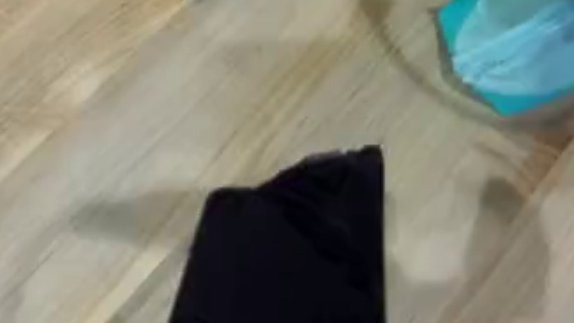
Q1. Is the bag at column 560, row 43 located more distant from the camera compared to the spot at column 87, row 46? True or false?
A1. False.

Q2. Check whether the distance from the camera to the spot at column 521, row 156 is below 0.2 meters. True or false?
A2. False.

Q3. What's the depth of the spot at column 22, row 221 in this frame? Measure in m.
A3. 0.366 meters.

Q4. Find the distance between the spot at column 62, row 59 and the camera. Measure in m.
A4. 0.378 meters.

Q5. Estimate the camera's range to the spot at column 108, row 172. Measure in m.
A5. 0.370 meters.

